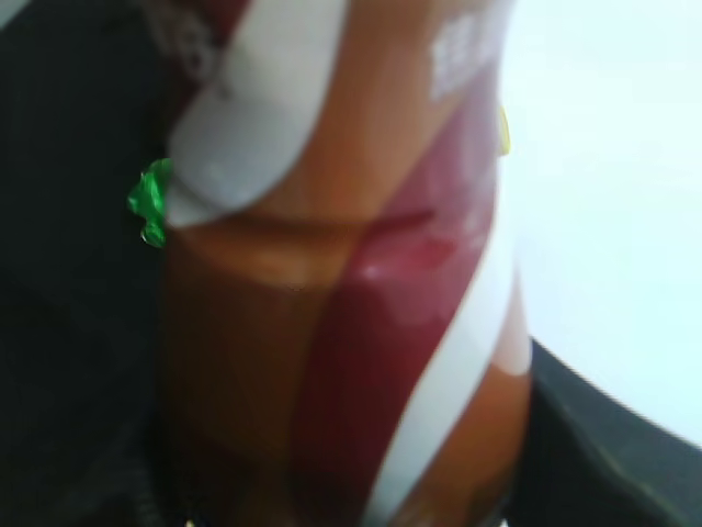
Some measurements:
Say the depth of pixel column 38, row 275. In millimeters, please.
roughly 321 mm
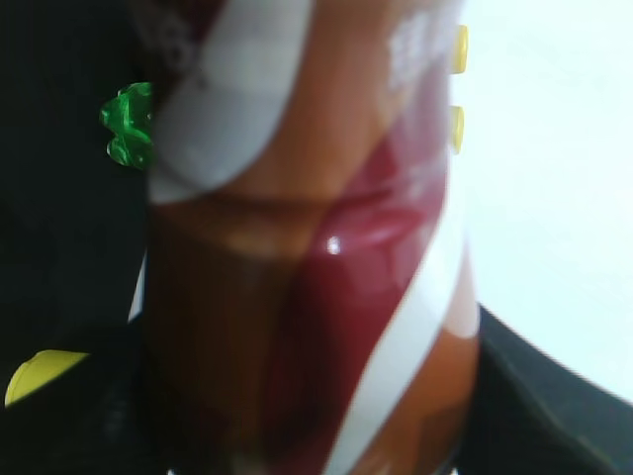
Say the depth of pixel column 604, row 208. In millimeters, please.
roughly 351 mm
